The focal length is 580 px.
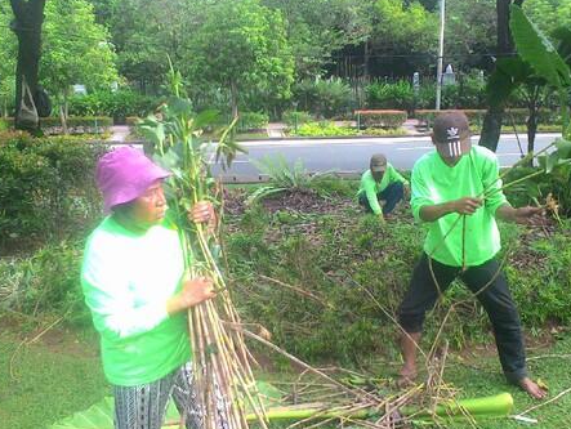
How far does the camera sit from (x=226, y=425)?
2.06m

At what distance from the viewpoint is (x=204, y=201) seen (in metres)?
2.12

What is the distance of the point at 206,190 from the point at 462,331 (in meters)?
2.39

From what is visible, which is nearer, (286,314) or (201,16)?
(286,314)

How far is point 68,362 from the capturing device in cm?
381

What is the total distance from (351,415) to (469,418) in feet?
1.91

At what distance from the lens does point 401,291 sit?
417 centimetres

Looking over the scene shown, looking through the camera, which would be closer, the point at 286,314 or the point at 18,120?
the point at 286,314

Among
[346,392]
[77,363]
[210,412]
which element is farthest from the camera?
[77,363]

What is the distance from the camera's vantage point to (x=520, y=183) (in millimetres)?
2667

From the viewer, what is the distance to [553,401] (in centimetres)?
323

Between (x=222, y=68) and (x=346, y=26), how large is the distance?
8.92m

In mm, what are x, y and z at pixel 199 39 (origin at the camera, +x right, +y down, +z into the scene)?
(-3219, -6535, 21283)

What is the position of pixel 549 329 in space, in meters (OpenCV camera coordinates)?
(1.86, 0.80, 4.13)

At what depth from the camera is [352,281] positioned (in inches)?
167

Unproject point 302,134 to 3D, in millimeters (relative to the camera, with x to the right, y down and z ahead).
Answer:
(639, -3069, 22087)

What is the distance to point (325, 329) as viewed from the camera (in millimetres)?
3752

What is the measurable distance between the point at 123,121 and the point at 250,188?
70.1 feet

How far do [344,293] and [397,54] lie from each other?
28648mm

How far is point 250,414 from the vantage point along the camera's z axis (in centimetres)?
281

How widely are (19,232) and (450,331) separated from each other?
4004mm

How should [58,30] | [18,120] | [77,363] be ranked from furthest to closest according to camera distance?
[58,30] > [18,120] > [77,363]
